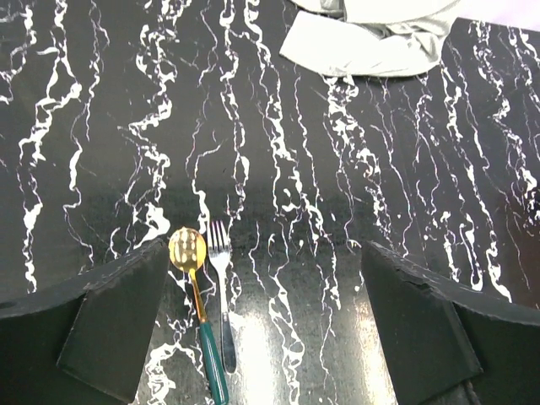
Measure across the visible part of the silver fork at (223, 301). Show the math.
Actual size ≈ 16.3 cm
Edges: (217, 221), (229, 372)
Size in pixels = √((229 - 217)² + (372 - 221)²) = 151 px
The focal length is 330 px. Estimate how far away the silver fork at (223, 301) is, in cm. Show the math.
Depth = focal length · actual size / size in pixels = 330 · 16.3 / 151 = 35.6 cm
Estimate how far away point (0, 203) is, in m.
0.336
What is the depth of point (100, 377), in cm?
8.9
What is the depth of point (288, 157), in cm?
44.6
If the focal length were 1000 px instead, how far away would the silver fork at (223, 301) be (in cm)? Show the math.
Depth = focal length · actual size / size in pixels = 1000 · 16.3 / 151 = 107.9 cm
